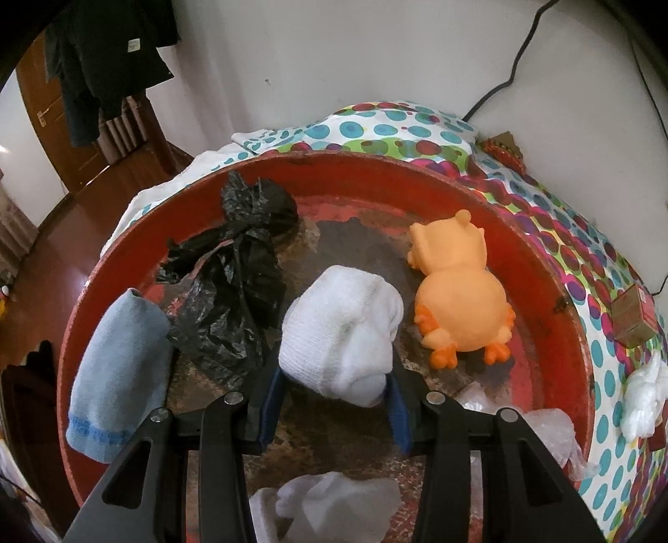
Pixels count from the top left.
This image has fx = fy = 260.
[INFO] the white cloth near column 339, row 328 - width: 4.2 centimetres
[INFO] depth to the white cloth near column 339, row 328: 8.8 centimetres
